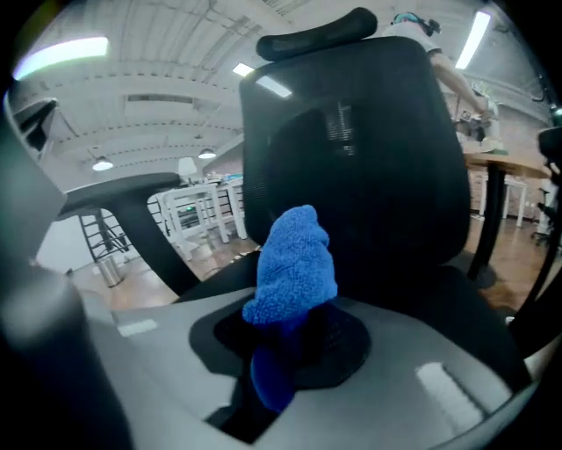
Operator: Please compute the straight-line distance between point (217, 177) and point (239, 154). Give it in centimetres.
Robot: Best guess: 313.4 cm.
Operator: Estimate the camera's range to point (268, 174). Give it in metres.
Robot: The camera is 0.262 m from point (268, 174).
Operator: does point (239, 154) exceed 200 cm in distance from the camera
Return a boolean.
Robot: true
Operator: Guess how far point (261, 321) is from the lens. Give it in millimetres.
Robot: 73 mm, roughly.
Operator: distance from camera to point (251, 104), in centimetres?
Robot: Estimated at 26.5 cm.
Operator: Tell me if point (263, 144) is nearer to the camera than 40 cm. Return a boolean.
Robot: true
